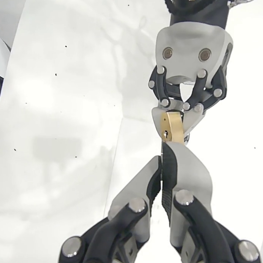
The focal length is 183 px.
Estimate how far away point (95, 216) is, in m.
0.317
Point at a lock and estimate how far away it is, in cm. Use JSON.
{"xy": [173, 127], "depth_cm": 17.8}
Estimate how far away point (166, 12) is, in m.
0.332
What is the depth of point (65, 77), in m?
0.290
